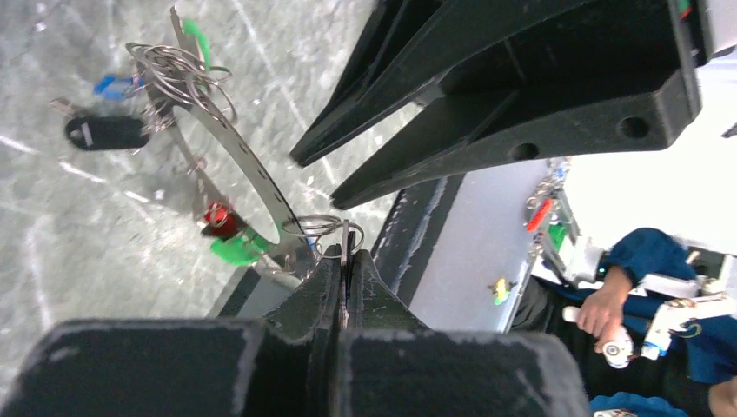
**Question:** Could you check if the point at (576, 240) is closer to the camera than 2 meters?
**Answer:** yes

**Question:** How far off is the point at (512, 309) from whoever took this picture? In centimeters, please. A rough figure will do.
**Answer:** Depth: 88 centimeters.

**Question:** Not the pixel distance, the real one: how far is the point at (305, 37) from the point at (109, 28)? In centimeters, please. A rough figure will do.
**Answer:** Around 16 centimeters, point to point.

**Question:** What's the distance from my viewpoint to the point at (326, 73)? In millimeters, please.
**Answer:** About 372 millimeters from the camera.

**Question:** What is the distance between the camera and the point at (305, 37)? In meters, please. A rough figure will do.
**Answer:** Roughly 0.35 meters.

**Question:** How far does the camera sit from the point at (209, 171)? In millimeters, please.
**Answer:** Roughly 311 millimeters.

